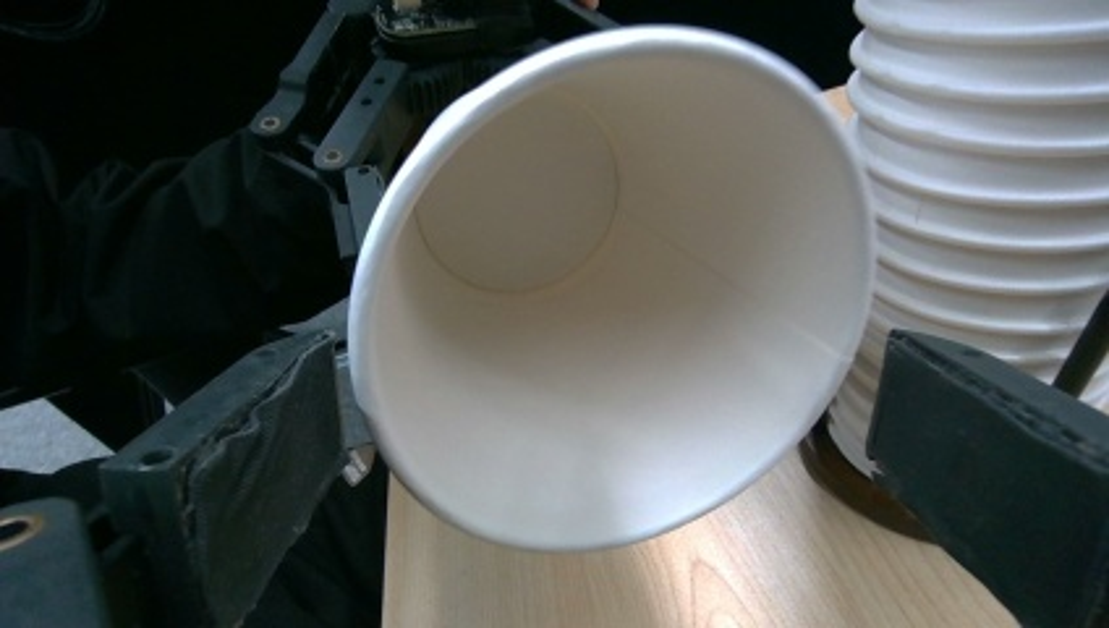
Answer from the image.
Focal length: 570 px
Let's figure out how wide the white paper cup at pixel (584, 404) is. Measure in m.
My estimate is 0.077 m.

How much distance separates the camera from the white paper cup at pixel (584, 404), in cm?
It's roughly 12.9 cm from the lens.

